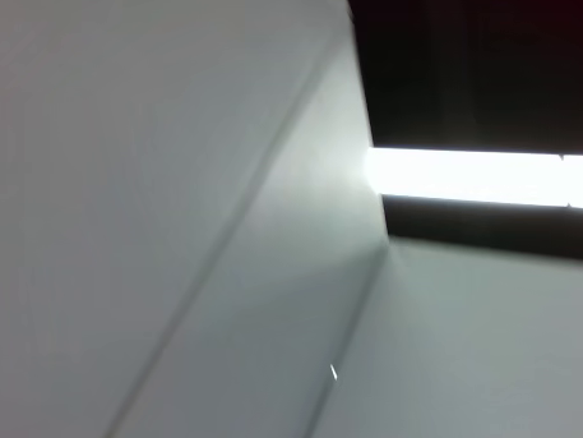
Question: How far does the point at (41, 399) lie from the point of view of this shot?
Answer: 56.2 cm

Question: How far does the point at (126, 78) lie from the point of view of this shot?
Answer: 62.1 cm

Question: How far does the point at (203, 281) lie from the point of view of this shot?
Answer: 74.7 cm

